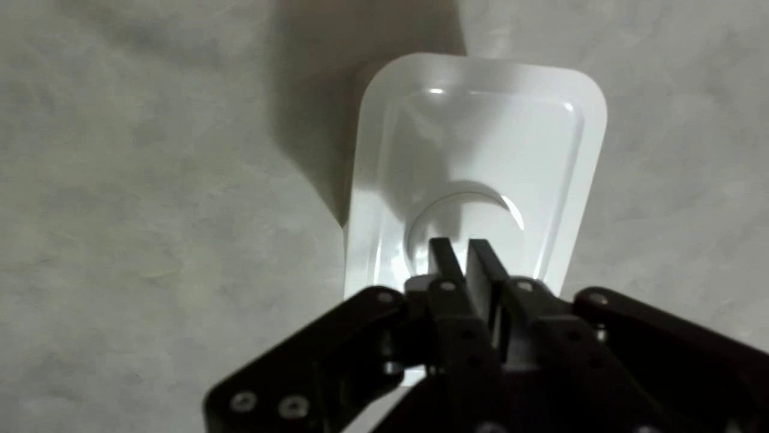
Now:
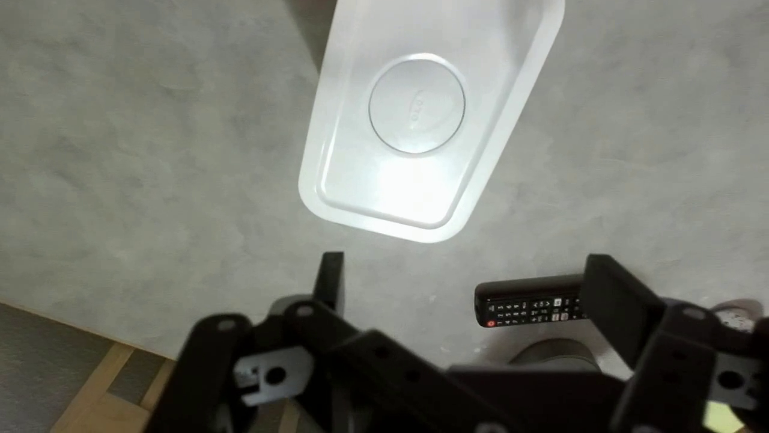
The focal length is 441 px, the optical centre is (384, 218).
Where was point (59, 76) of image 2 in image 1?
[35, 295]
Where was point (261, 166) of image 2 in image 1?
[262, 327]
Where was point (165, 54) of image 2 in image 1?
[139, 246]
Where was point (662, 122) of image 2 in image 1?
[667, 171]
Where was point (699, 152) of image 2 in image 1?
[715, 189]
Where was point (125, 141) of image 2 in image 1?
[115, 340]
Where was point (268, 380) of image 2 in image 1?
on the gripper
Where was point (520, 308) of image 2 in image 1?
hidden
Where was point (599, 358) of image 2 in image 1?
hidden
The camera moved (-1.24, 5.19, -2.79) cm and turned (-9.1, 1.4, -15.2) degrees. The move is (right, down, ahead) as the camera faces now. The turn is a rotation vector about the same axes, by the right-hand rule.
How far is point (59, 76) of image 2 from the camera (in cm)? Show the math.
Same point in image 1: (35, 295)
Lens distortion: small
Corrected for the turn = (35, 295) rotated by (9.1, -1.4, 15.2) degrees = (18, 129)
Shift in y = 129 - 76 = 53 px
Pixels from centre = 129 - 218 = -89 px
Depth = (focal length · move down - pixels from centre · move ahead) / shift = (441 · 5.19 - (-89) · (-2.79)) / 53 = (2288.79 - 248.31) / 53 = 2040.48 / 53 = 38.5 cm
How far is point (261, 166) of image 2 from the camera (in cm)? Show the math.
Same point in image 1: (262, 327)
Lens distortion: small
Corrected for the turn = (262, 327) rotated by (9.1, -1.4, 15.2) degrees = (238, 220)
Shift in y = 220 - 166 = 54 px
Pixels from centre = 220 - 218 = 2 px
Depth = (focal length · move down - pixels from centre · move ahead) / shift = (441 · 5.19 - 2 · (-2.79)) / 54 = (2288.79 - (-5.58)) / 54 = 2294.37 / 54 = 42.5 cm
